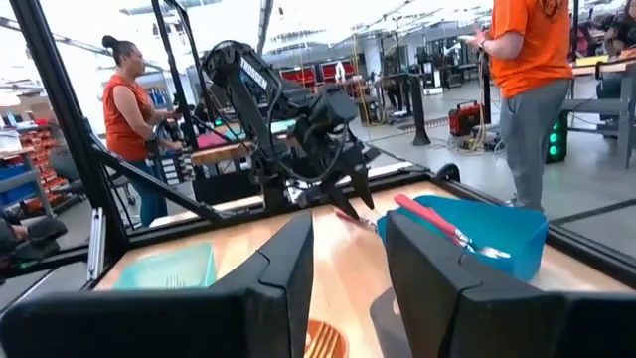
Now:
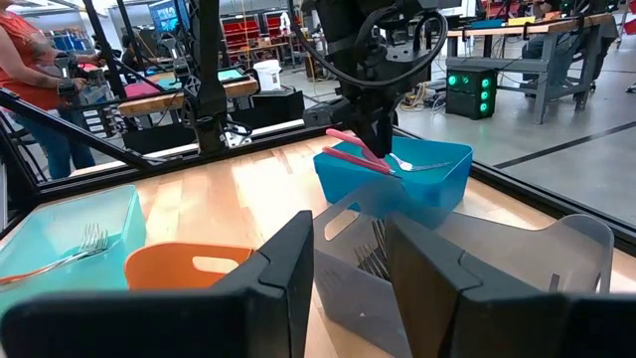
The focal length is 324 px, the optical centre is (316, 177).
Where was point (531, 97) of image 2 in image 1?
[611, 139]
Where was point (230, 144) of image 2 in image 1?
[292, 199]
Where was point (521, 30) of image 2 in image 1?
[592, 70]
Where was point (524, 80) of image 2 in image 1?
[601, 120]
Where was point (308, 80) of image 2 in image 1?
[363, 125]
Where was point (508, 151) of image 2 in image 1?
[588, 199]
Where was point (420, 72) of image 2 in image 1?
moved
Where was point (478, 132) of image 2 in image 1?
[549, 178]
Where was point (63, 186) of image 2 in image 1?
[147, 235]
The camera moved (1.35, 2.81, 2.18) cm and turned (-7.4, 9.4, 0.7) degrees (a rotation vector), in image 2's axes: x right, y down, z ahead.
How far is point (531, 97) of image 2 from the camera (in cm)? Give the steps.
In image 1: (611, 139)
Lens distortion: small
With the camera's turn undone = (611, 139) rotated by (7.4, -9.4, -0.7) degrees = (530, 100)
Shift in y = 100 − 97 = 3 px, too small to triangulate
Depth ≈ 372.1 cm
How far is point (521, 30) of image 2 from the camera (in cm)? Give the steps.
In image 1: (592, 70)
Lens distortion: small
With the camera's turn undone = (592, 70) rotated by (7.4, -9.4, -0.7) degrees = (520, 34)
Shift in y = 34 − 30 = 4 px, too small to triangulate
Depth ≈ 292.8 cm
